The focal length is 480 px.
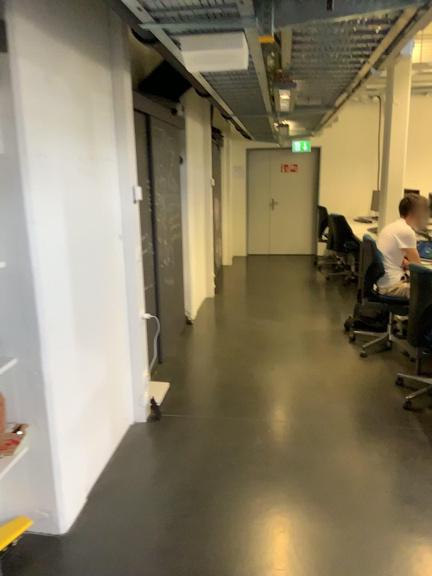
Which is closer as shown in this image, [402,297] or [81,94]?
[81,94]

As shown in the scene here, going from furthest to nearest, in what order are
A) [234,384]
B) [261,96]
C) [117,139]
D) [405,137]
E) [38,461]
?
[405,137]
[234,384]
[261,96]
[117,139]
[38,461]

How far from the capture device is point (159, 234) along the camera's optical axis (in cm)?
393

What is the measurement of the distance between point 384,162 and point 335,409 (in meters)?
2.67

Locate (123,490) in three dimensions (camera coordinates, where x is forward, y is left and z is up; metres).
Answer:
(2.47, 0.47, -1.07)

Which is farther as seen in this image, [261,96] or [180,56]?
[261,96]

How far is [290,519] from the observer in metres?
2.23

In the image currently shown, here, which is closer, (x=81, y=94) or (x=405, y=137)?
(x=81, y=94)

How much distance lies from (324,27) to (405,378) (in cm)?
257

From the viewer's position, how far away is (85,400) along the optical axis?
2.39 metres

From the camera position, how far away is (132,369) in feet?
9.69

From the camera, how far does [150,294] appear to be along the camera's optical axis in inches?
152

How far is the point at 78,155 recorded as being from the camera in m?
2.27

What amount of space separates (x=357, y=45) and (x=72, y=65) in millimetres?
1317

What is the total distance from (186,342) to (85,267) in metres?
2.33

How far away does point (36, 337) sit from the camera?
1978 millimetres

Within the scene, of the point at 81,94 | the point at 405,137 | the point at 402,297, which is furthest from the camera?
the point at 405,137

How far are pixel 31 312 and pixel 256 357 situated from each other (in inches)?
101

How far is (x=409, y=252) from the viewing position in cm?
401

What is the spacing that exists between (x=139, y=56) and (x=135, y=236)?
47.5 inches

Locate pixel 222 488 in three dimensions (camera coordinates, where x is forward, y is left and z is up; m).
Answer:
(2.47, -0.04, -1.06)

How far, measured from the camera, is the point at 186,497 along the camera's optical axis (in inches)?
94.6

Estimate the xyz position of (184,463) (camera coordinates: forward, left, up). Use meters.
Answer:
(2.69, 0.17, -1.02)
